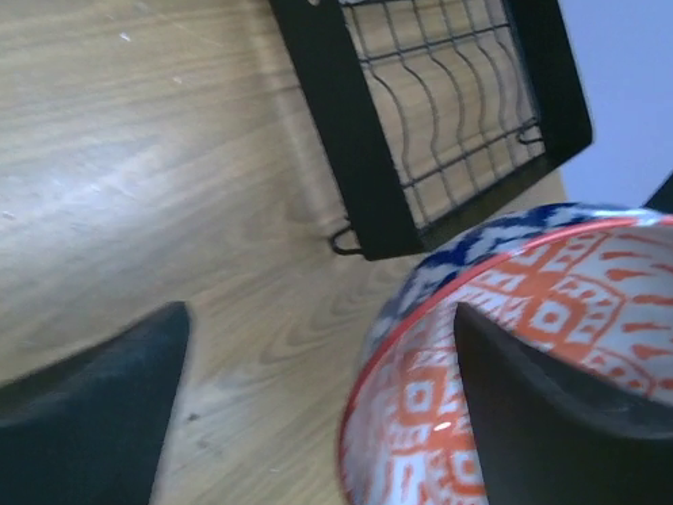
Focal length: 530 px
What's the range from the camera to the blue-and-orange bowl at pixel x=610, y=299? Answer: 166 mm
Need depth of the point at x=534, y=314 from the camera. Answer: 170 mm
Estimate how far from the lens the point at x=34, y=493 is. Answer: 76 mm
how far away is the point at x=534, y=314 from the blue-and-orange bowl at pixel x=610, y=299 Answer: 24 mm
